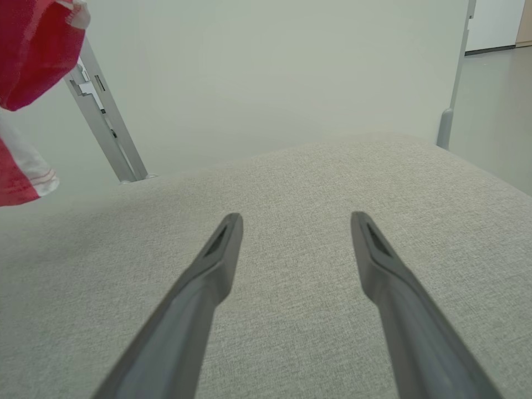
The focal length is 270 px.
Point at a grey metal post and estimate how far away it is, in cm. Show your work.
Pixel: (103, 121)
Endpoints: (87, 123), (117, 108)
Size in pixels = √((117 - 87)² + (123 - 108)²) = 34 px
True size ≈ 8.1 cm
Depth = focal length · true size / size in pixels = 270 · 8.1 / 34 = 64.3 cm
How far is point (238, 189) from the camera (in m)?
0.356
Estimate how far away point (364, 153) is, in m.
0.409
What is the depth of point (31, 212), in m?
0.386
